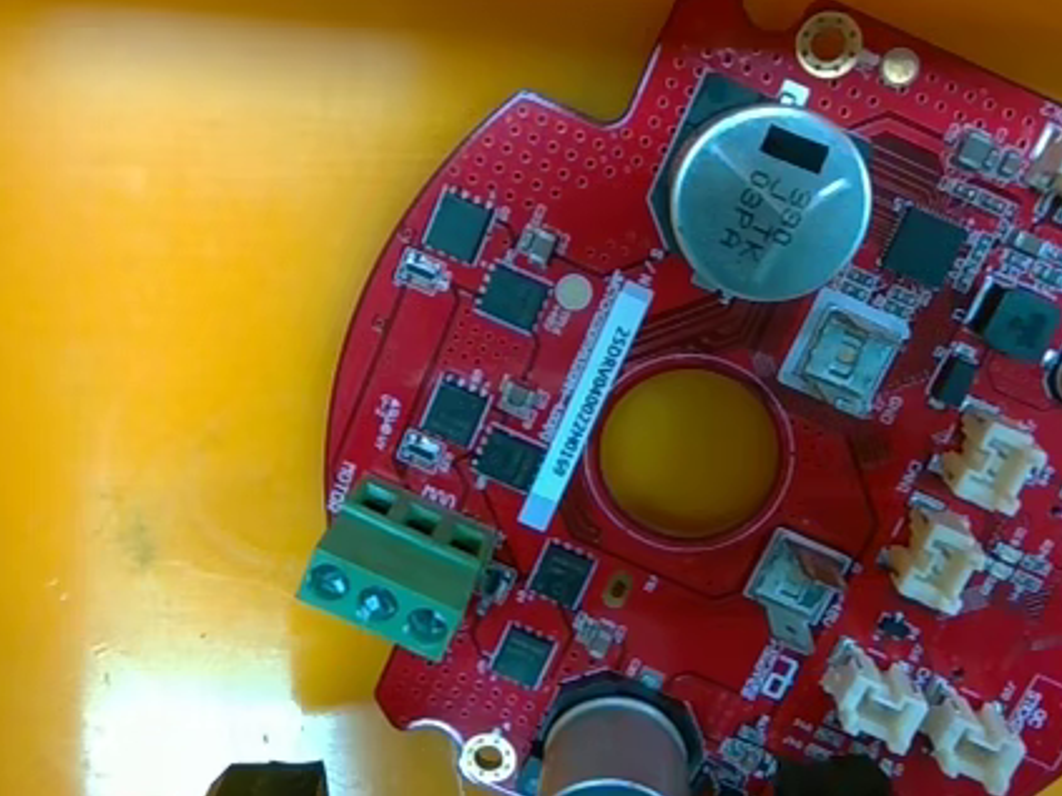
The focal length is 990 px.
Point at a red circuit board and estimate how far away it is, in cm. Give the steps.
Pixel: (694, 626)
Opposite edges: (675, 699), (935, 51)
Size in pixels = √((935 − 675)² + (699 − 51)²) = 698 px
True size ≈ 7.4 cm
Distance = focal length × true size / size in pixels = 990 × 7.4 / 698 = 10.5 cm
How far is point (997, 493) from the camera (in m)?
0.10
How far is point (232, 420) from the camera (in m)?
0.11
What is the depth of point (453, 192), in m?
0.10
